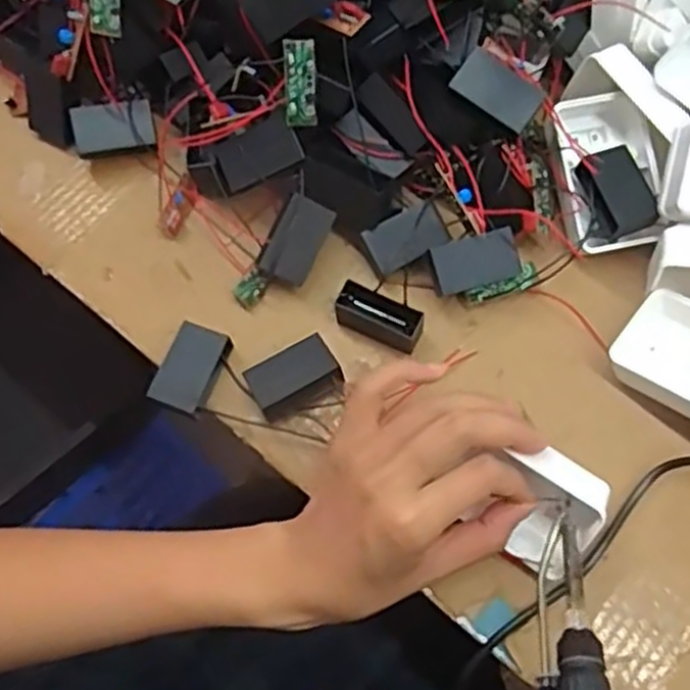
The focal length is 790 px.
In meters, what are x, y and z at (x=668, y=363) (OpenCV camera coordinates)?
(0.183, 0.011, 0.441)

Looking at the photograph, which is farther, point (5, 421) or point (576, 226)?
point (5, 421)

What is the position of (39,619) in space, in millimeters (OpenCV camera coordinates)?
(-148, 133, 395)

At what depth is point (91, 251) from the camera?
1.602 ft

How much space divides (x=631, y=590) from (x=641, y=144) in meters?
0.253

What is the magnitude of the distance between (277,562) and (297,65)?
26.1 centimetres

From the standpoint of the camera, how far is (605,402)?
440 millimetres

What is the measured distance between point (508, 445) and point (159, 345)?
209 millimetres

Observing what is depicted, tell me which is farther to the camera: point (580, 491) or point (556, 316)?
point (556, 316)

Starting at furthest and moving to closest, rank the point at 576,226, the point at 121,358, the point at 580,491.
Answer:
the point at 121,358 > the point at 576,226 > the point at 580,491

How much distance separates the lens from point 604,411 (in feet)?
1.441

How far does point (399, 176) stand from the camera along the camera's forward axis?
0.463 metres

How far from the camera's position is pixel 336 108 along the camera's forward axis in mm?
444

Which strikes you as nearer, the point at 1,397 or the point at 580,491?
the point at 580,491

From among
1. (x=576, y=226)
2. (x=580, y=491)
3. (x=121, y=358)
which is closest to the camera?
(x=580, y=491)

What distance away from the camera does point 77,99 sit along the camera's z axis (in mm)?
489

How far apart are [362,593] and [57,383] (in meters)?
0.596

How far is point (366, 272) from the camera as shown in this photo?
0.483 meters

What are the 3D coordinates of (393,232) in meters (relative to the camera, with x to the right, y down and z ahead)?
(0.028, -0.066, 0.458)

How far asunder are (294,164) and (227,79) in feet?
0.268

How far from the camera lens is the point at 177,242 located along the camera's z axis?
1.600ft

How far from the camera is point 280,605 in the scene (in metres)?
0.391

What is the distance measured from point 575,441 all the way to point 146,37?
350 mm
